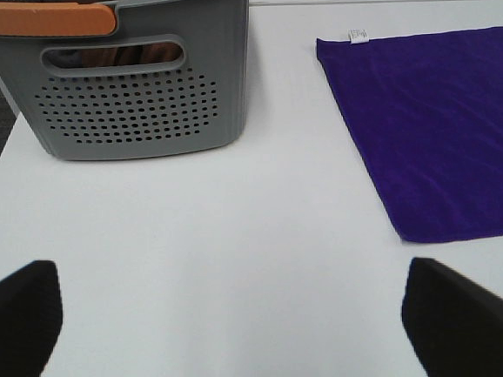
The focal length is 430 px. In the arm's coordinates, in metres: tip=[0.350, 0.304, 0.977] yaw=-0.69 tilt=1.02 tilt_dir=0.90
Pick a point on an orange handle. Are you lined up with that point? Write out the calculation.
Orange handle: at (36, 17)
Going straight down, the gripper lands: below the image
Offset right in the image ≈ -0.146 m
Offset up in the image ≈ 0.245 m
Image right, in the arm's axes = (cos(yaw), sin(yaw)) = (cos(-0.69), sin(-0.69)) = (0.771, -0.637)
Image up, in the arm's axes = (-sin(yaw), cos(yaw)) = (0.637, 0.771)
Move = offset right × image right + offset up × image up = -0.146 × (0.771, -0.637) + 0.245 × (0.637, 0.771) = (0.043, 0.282) m
Target = tip + move = (0.350, 0.304) + (0.043, 0.282) = (0.393, 0.586) m
Distance to move = √(0.043² + 0.282²) = 0.285 m
Lined up (within 0.02 m)? 0.285 ≥ 0.02, so no
